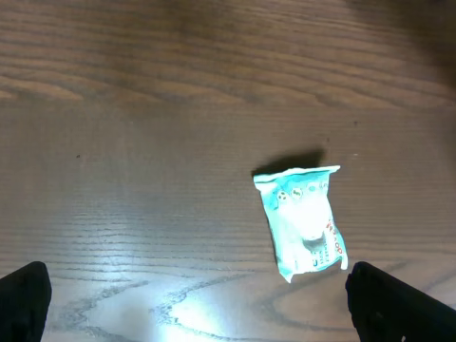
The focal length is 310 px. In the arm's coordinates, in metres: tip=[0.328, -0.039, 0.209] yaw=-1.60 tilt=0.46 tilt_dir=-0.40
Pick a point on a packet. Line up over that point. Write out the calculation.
Packet: at (294, 189)
Spot straight below the gripper: (156, 199)
Error right in the image ≈ 0.139 m
Error up in the image ≈ 0.011 m
Image right, in the arm's axes = (cos(yaw), sin(yaw)) = (cos(-1.60), sin(-1.60)) = (-0.029, -1.000)
Image up, in the arm's axes = (-sin(yaw), cos(yaw)) = (1.000, -0.029)
Move = error right · image right + error up · image up = 0.139 · (-0.029, -1.000) + 0.011 · (1.000, -0.029) = (0.007, -0.139) m
New position = tip + move = (0.328, -0.039) + (0.007, -0.139) = (0.335, -0.178) m
Length of the move = √(0.007² + (-0.139)²) = 0.139 m
Lined up already (within 0.02 m)? 0.139 ≥ 0.02, so no
